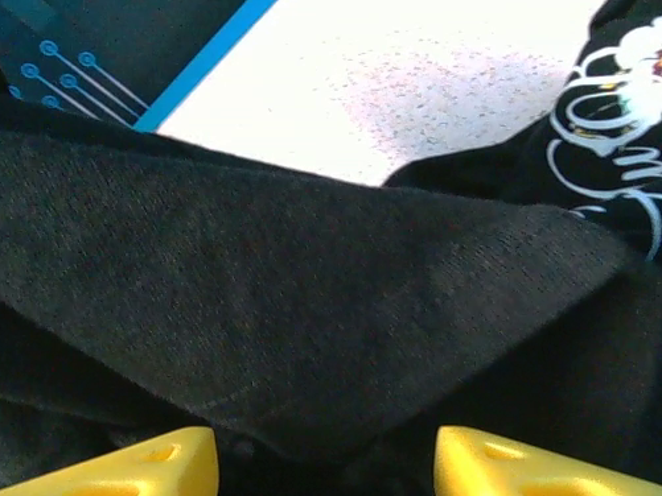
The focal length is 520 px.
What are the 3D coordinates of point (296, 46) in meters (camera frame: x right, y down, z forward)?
(-0.036, -0.208, 0.537)

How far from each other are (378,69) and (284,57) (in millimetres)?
138

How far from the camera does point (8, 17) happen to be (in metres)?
0.576

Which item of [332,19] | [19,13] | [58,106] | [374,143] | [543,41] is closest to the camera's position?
[543,41]

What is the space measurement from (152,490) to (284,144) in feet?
1.395

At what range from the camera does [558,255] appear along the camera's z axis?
9.5 centimetres

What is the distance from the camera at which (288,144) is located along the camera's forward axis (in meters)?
0.469

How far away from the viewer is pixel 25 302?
0.274ft

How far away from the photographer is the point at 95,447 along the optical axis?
101 millimetres

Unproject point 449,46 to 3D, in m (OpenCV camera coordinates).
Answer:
(0.093, -0.157, 0.409)

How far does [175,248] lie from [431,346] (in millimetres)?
49

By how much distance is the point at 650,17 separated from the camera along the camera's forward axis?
25.5cm

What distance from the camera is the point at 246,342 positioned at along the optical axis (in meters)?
0.090

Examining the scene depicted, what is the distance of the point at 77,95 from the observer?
65.4 centimetres

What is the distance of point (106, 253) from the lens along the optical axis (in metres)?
0.085

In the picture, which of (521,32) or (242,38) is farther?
(242,38)

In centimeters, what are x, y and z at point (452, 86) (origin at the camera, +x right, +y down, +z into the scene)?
(9.0, -12.0, 38.8)

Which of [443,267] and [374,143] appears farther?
[374,143]

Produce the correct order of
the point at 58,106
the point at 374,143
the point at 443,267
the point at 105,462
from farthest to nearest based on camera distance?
the point at 58,106 > the point at 374,143 > the point at 443,267 > the point at 105,462

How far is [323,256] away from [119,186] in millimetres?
37

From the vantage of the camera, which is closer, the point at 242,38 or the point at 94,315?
the point at 94,315

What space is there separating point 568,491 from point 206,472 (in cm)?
5.6

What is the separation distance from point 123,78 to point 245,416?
68.0cm
